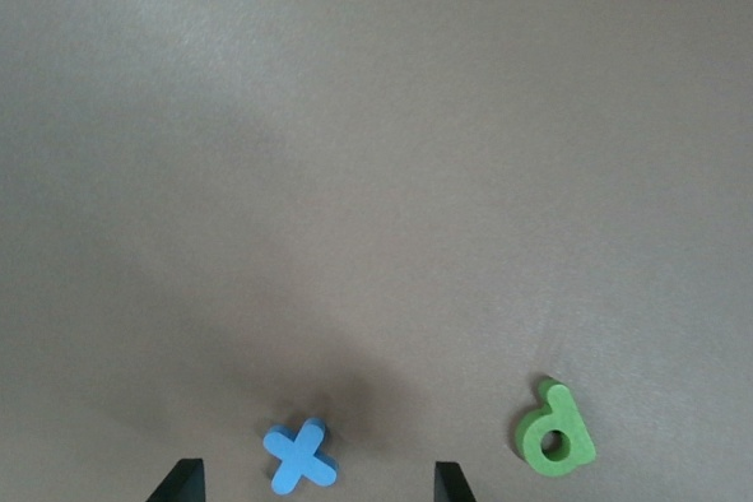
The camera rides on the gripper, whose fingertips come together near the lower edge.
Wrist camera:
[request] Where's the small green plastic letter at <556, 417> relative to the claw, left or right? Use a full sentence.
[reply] In the photo, the small green plastic letter at <556, 417> is found to the right of the gripper.
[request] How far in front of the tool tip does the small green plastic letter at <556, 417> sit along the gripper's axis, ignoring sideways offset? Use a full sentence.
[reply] Along where the gripper points, the separation between its tips and the small green plastic letter at <556, 417> is 14 millimetres.
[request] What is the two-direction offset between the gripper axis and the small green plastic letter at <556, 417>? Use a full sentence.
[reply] The alignment correction needed for the small green plastic letter at <556, 417> in the gripper's own frame is 84 millimetres right and 23 millimetres up.
